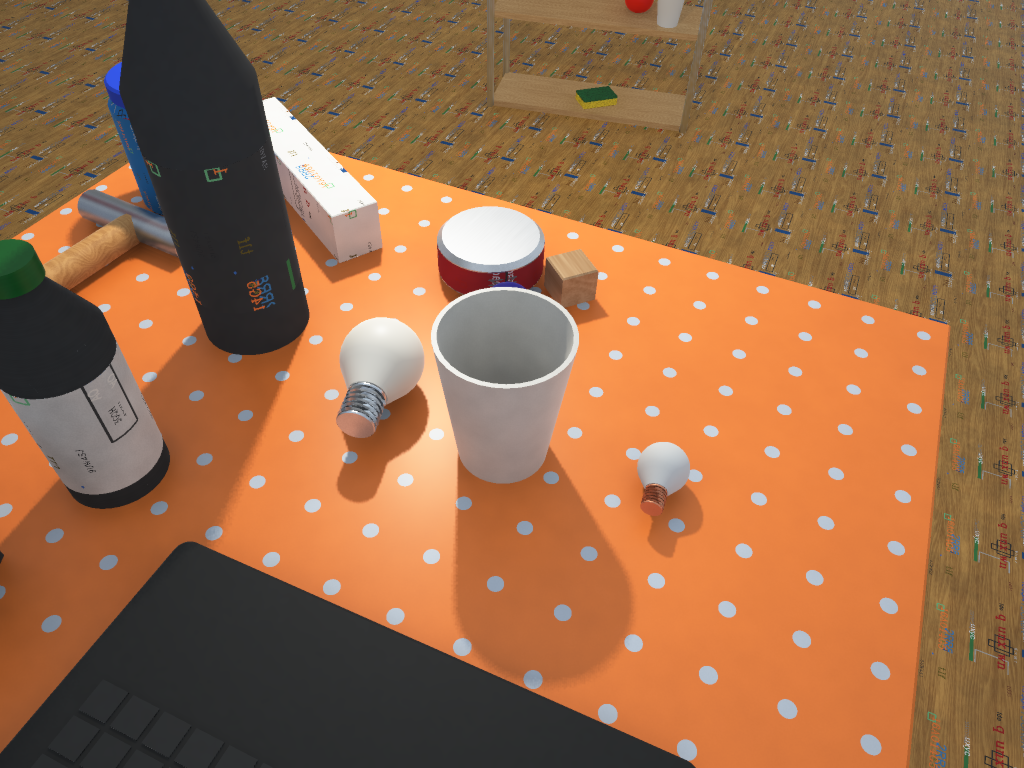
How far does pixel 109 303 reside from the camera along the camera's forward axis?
592 millimetres

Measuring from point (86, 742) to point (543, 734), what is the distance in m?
0.214

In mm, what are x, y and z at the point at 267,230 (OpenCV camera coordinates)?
(-158, -99, 498)

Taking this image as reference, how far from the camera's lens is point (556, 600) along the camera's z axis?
0.430 m

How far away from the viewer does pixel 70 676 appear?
0.383 metres

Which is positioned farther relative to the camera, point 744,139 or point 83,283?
point 744,139

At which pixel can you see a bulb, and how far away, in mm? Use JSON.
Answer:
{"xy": [376, 372], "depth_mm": 487}

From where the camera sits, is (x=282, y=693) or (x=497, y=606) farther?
(x=497, y=606)

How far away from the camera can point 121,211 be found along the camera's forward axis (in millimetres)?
631

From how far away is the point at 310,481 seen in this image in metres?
0.482

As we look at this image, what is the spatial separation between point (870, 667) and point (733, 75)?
2.302 meters

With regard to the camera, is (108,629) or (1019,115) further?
(1019,115)

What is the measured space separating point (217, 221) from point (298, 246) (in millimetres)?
173

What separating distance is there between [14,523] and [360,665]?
0.235 meters

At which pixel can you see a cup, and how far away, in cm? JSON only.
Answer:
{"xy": [504, 354], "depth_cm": 48.7}

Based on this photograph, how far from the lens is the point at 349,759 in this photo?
359mm

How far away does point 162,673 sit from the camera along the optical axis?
38.5cm

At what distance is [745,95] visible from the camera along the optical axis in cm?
228.3

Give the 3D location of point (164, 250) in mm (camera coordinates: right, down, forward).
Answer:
(-280, -108, 622)
